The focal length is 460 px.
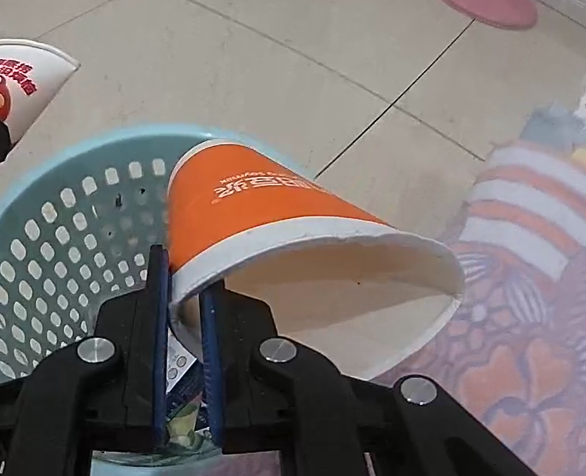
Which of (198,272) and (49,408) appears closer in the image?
(49,408)

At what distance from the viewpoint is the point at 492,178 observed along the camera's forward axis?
0.904 feet

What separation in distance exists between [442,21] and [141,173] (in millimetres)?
1041

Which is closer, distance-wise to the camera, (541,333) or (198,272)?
(198,272)

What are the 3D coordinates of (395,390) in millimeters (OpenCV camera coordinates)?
(20, 28, 79)

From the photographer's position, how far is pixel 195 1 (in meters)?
1.056

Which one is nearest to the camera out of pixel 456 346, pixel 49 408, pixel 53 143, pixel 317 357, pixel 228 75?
pixel 49 408

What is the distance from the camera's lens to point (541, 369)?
0.190 meters

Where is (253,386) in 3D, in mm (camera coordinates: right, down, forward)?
(-6, 27, 81)

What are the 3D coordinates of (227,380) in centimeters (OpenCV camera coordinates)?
(-1.1, 2.7, 8.1)

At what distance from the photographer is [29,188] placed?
0.993 ft

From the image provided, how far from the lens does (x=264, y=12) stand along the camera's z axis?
1039 mm

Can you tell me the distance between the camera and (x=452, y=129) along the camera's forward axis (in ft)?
2.819

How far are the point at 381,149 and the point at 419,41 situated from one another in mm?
408

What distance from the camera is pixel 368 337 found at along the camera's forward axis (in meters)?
0.155

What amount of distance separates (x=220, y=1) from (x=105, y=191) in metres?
0.911

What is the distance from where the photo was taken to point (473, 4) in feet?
3.700

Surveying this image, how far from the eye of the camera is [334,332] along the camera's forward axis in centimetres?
15.4

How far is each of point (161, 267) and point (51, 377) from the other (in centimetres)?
4.5

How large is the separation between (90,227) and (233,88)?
0.578 meters

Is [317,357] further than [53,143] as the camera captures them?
No

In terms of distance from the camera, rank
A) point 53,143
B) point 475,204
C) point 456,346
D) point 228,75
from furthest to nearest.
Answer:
point 228,75, point 53,143, point 475,204, point 456,346

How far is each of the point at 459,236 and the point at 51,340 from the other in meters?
0.342
